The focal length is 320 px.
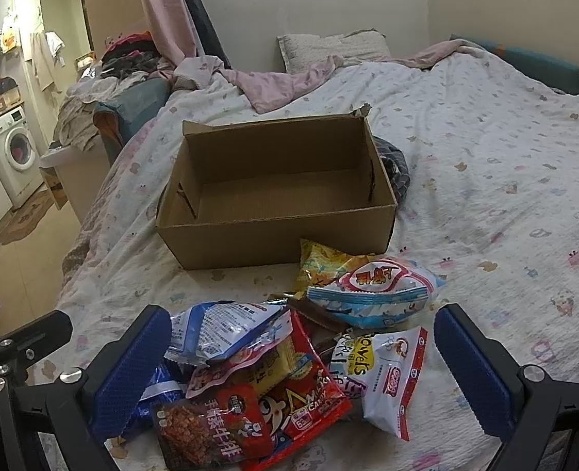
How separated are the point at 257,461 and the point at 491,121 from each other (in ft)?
2.821

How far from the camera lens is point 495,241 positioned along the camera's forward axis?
1.129ft

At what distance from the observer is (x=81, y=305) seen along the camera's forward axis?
0.379 meters

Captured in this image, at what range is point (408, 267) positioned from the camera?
0.904 ft

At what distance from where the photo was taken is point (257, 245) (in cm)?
37.3

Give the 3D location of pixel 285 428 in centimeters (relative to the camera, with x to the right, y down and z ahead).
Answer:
(-0.4, 14.1, 20.0)

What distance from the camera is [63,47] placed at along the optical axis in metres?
2.144

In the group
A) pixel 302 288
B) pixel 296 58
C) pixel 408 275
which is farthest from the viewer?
pixel 296 58

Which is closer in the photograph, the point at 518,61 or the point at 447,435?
the point at 447,435

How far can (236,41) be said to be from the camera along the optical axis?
151.4 cm

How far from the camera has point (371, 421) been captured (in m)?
0.181

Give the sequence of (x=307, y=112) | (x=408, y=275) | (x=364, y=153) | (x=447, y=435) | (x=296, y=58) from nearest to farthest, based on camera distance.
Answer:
(x=447, y=435), (x=408, y=275), (x=364, y=153), (x=307, y=112), (x=296, y=58)

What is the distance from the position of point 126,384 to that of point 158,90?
0.959 meters

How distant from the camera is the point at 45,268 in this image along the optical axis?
50.96 inches

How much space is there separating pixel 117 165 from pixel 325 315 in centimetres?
55.8

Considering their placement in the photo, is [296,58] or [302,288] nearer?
[302,288]

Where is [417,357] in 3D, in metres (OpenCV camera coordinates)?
(0.096, 0.094, 0.216)

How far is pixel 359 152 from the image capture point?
48.2 centimetres

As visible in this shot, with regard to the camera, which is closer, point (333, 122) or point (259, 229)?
point (259, 229)

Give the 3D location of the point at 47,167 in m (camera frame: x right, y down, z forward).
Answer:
(-0.824, -0.213, 0.829)

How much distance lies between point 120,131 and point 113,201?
20.2cm

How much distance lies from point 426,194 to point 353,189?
11.6 centimetres

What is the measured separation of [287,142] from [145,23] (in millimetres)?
1341
